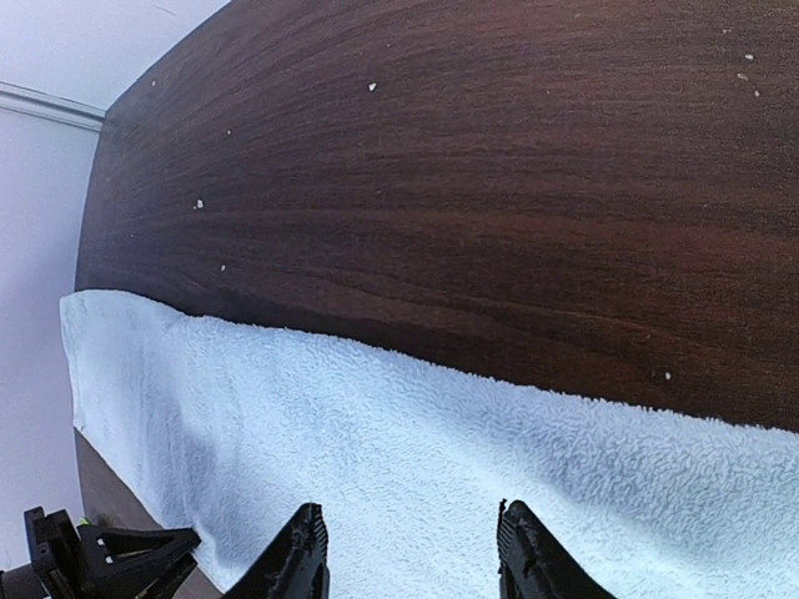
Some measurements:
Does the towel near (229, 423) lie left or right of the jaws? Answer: Left
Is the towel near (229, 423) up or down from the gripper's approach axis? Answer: Down
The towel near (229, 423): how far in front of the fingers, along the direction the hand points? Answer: 8.4 cm
